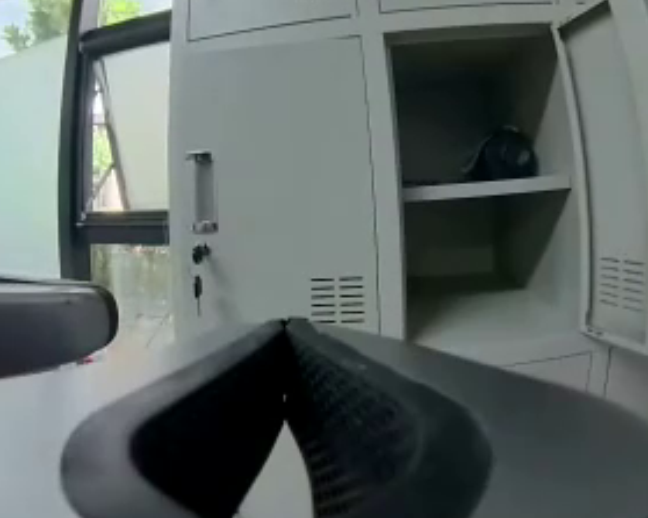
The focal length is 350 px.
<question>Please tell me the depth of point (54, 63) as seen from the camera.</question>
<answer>Approx. 122.7 centimeters.</answer>
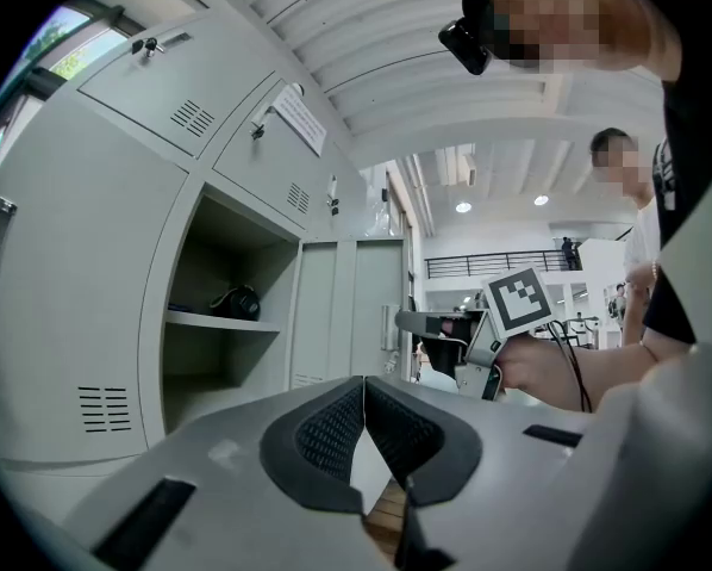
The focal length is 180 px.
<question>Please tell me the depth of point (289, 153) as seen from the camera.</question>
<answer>Approx. 39.1 centimeters.</answer>
